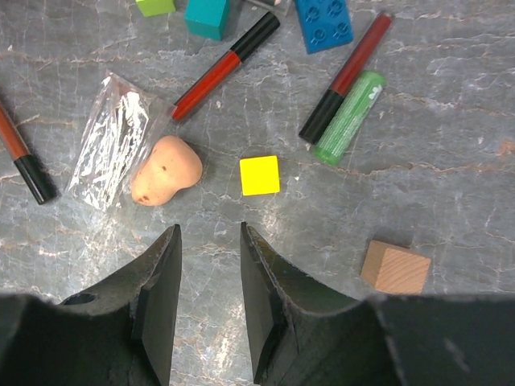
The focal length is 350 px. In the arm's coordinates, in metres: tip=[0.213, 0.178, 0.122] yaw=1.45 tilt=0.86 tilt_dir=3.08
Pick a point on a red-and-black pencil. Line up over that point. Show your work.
Red-and-black pencil: at (240, 51)
Where the gripper would land: (223, 211)
Offset right in the image ≈ 0.013 m
Offset up in the image ≈ 0.114 m
Image right, in the arm's axes = (cos(yaw), sin(yaw)) = (cos(1.45), sin(1.45)) = (0.121, 0.993)
Image up, in the arm's axes = (-sin(yaw), cos(yaw)) = (-0.993, 0.121)
Move = offset right * image right + offset up * image up = 0.013 * (0.121, 0.993) + 0.114 * (-0.993, 0.121) = (-0.112, 0.027) m
New position = tip + move = (0.213, 0.178) + (-0.112, 0.027) = (0.101, 0.205) m
Distance to move = sqrt((-0.112)^2 + 0.027^2) = 0.115 m
Lined up to begin with (within 0.02 m)? 0.115 >= 0.02, so no
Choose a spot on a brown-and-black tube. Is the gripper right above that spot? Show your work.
Brown-and-black tube: at (26, 164)
Where the gripper would land: (223, 211)
Offset right in the image ≈ -0.147 m
Offset up in the image ≈ 0.036 m
Image right, in the arm's axes = (cos(yaw), sin(yaw)) = (cos(1.45), sin(1.45)) = (0.121, 0.993)
Image up, in the arm's axes = (-sin(yaw), cos(yaw)) = (-0.993, 0.121)
Move = offset right * image right + offset up * image up = -0.147 * (0.121, 0.993) + 0.036 * (-0.993, 0.121) = (-0.054, -0.142) m
New position = tip + move = (0.213, 0.178) + (-0.054, -0.142) = (0.159, 0.036) m
Distance to move = sqrt((-0.054)^2 + (-0.142)^2) = 0.152 m
Lined up (within 0.02 m)? 0.152 >= 0.02, so no
